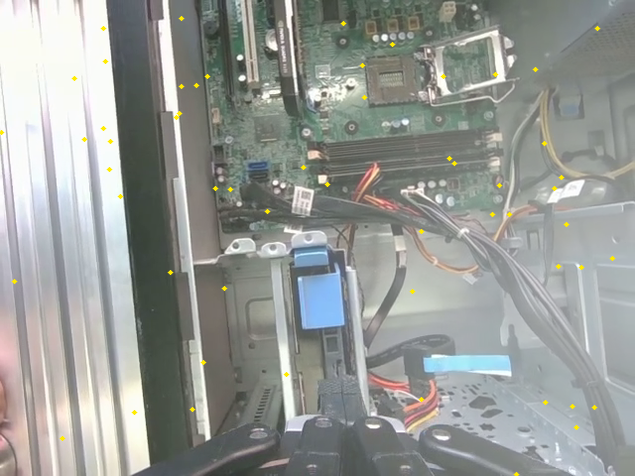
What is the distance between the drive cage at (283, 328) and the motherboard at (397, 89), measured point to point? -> The 3D distance between the drive cage at (283, 328) and the motherboard at (397, 89) comes to 23.8 cm.
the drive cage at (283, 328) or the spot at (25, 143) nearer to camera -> For the drive cage at (283, 328) versus the spot at (25, 143), closer to the camera is the drive cage at (283, 328).
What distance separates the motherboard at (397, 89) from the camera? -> From the look of it, the motherboard at (397, 89) is 33.6 cm from the camera.
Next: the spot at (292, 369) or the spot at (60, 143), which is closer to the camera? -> Between the spot at (292, 369) and the spot at (60, 143), the one that comes first in depth is the spot at (292, 369).
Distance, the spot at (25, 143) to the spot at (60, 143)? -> The straight-line distance between the spot at (25, 143) and the spot at (60, 143) is 3.2 cm.
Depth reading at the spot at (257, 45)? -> From where the picture was taken, the spot at (257, 45) is about 33.4 cm away.
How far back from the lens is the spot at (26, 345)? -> The spot at (26, 345) has a depth from the camera of 35.3 cm.
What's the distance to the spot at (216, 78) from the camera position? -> Looking through the camera, the spot at (216, 78) is about 33.8 cm away.
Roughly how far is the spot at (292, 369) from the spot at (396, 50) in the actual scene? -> distance from the spot at (292, 369) to the spot at (396, 50) is roughly 28.0 cm
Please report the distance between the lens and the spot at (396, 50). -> Looking through the camera, the spot at (396, 50) is about 33.7 cm away.
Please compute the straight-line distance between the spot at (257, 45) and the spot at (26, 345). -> In the real scene, the spot at (257, 45) and the spot at (26, 345) are separated by 33.7 cm, point to point.
